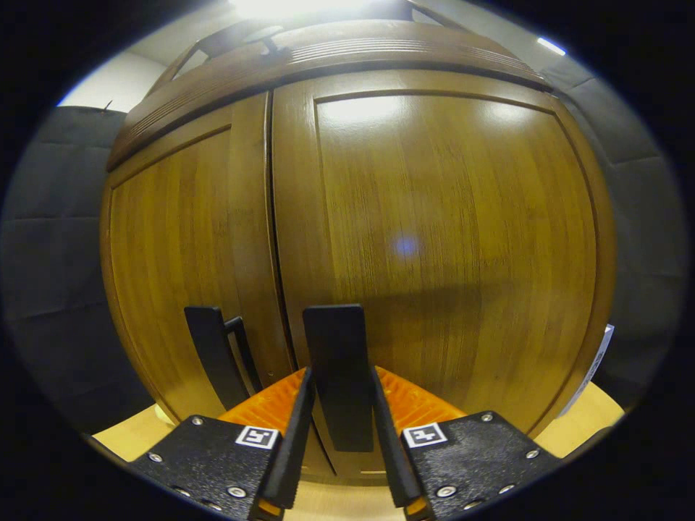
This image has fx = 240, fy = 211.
Depth of the surface at (x=247, y=184) from the viewer, in cm?
The surface at (x=247, y=184) lies at roughly 12.9 centimetres from the camera.
what depth is the surface at (x=323, y=128) at
(Unit: cm)
Along the camera's viewing axis, the surface at (x=323, y=128) is 11.8 centimetres out.
Estimate, in the real 3D scene, the distance from the surface at (x=247, y=184) to the surface at (x=239, y=184). (Unit: cm)
Straight-line distance, the surface at (x=247, y=184) to the surface at (x=239, y=184): 0.7 centimetres.
From where this photo was taken, how far away is the surface at (x=333, y=153), in cm?
Measured from the camera, the surface at (x=333, y=153) is 12.1 centimetres away.
Report the depth value at the surface at (x=239, y=184). (Unit: cm)
The surface at (x=239, y=184) appears at a camera distance of 13.0 centimetres.
